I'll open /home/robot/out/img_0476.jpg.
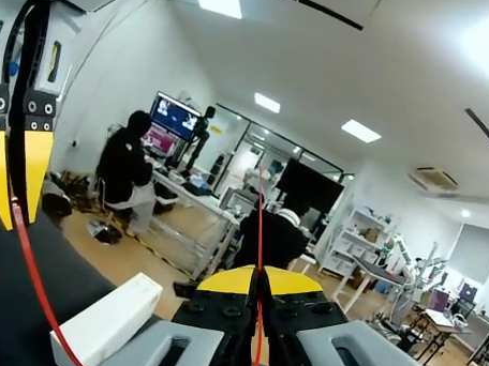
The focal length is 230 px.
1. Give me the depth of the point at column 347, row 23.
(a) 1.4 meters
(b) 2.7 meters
a
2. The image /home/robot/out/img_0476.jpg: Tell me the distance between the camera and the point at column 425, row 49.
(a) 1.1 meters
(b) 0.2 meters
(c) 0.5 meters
a
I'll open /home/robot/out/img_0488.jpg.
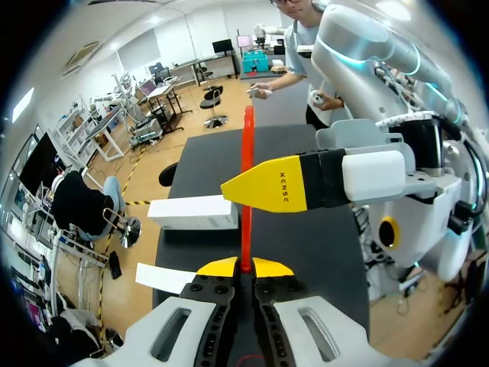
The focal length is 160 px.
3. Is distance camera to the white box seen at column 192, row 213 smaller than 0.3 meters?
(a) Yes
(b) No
b
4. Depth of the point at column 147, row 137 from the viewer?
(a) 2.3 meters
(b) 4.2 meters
a
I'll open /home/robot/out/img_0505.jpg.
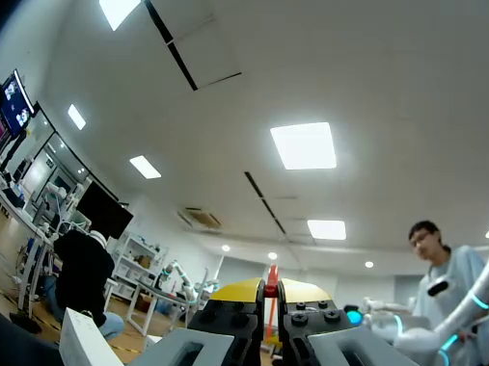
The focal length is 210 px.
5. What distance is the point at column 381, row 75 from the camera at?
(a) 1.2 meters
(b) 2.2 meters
a
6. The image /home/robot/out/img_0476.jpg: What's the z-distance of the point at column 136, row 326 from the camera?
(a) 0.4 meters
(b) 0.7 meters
a
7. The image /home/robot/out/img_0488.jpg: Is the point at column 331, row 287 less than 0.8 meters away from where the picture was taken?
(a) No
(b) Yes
b
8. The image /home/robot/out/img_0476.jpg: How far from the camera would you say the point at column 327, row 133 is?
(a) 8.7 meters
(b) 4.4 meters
b
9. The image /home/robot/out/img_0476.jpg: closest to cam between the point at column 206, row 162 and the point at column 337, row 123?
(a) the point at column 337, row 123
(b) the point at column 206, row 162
a
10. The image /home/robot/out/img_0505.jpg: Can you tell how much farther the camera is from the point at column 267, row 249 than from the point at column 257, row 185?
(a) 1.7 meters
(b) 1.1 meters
a
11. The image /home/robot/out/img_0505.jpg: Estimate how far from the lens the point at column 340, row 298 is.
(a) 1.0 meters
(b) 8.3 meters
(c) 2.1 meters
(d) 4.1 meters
d
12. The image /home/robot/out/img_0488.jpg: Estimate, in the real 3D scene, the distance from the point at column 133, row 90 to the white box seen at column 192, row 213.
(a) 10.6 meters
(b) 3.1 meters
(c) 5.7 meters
b
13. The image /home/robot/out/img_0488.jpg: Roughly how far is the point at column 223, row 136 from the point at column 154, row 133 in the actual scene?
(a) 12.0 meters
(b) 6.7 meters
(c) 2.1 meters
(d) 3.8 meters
c
